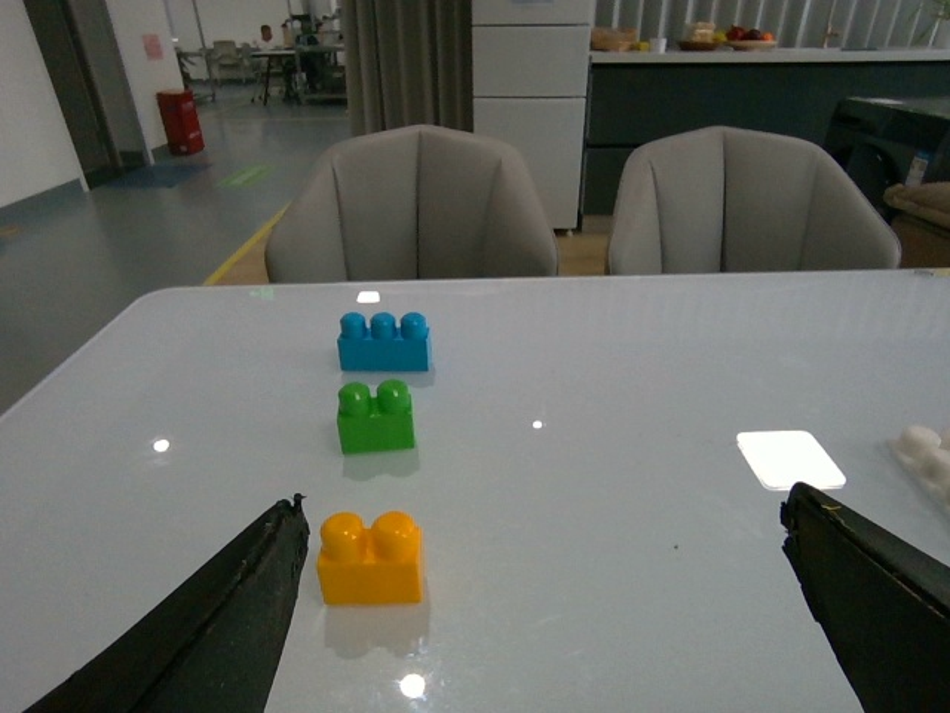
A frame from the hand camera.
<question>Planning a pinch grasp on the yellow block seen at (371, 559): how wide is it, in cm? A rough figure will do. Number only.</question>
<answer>6</answer>
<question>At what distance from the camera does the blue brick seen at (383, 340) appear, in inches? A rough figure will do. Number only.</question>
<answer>24</answer>
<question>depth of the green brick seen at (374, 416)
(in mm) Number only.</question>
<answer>499</answer>
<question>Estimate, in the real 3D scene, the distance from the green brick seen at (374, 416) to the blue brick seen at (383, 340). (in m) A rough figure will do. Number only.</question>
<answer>0.14</answer>
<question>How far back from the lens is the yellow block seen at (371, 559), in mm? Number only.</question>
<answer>366</answer>
